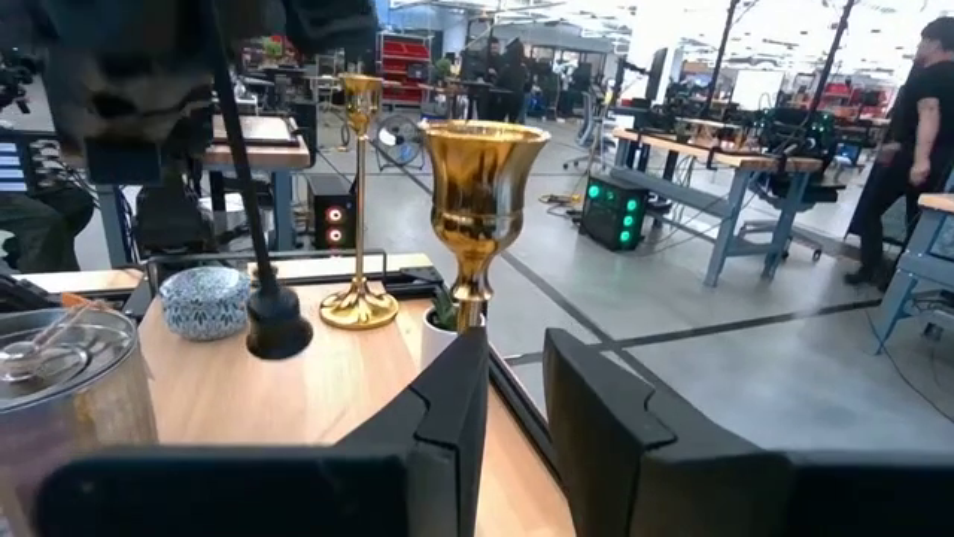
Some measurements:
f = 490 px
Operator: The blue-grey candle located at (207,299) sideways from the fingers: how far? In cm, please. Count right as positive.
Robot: -20.2
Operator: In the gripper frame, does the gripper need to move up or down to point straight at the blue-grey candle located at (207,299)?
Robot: down
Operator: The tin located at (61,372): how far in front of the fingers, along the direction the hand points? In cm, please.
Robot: 5.8
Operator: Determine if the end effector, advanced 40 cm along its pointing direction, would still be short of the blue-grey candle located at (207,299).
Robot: No.
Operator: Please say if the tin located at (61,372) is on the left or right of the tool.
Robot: left
